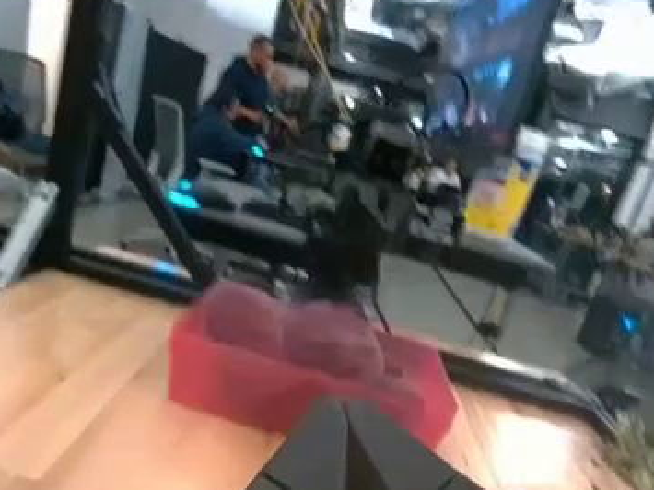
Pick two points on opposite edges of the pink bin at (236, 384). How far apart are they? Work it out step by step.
Actual size: about 24.9 cm
Opposite edges: (172, 356), (456, 402)
Apparent size = sqrt((456 - 172)^2 + (402 - 356)^2) = 288 px
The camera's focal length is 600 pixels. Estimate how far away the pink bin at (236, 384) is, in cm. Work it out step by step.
Distance = focal length * actual size / apparent size = 600 * 24.9 / 288 = 51.9 cm
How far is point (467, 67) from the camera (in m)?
1.24
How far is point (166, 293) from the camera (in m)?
0.79
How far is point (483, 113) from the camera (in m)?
1.08
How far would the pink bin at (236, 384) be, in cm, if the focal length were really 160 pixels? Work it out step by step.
Distance = focal length * actual size / apparent size = 160 * 24.9 / 288 = 13.8 cm
